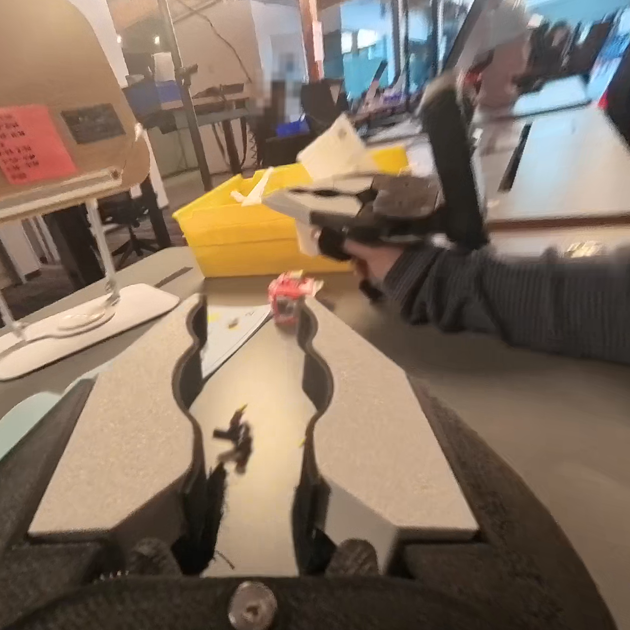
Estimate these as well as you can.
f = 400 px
Input: Depth reading at the grey table at (x=552, y=454)?
Output: 22.6 centimeters
Input: Relative to the camera, is the yellow bin at (x=235, y=224) nearer than the white sheet at (x=230, y=339)?
Output: no
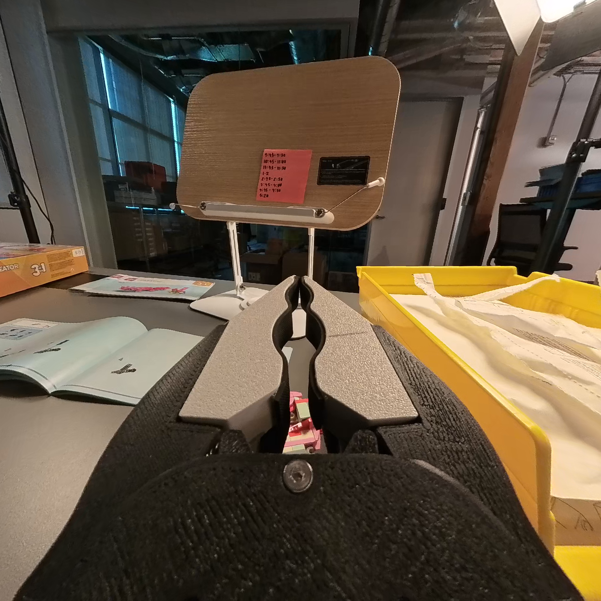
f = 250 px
Input: Depth reading at the yellow bin at (x=439, y=357)?
Output: 13.3 centimeters
Input: Relative to the camera, is the small pink brick build at (x=300, y=426) nearer than the wooden book stand at (x=286, y=136)?
Output: yes
